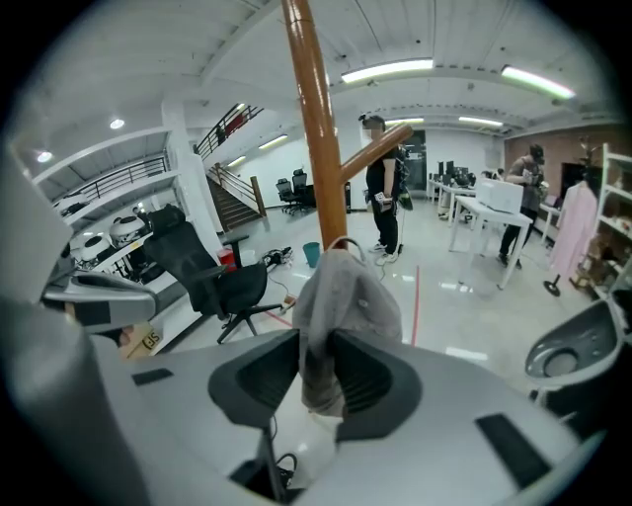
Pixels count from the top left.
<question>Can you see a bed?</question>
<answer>No.</answer>
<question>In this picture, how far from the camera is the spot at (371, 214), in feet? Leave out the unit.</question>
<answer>11.6</answer>
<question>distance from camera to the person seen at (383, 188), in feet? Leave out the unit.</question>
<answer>4.4</answer>
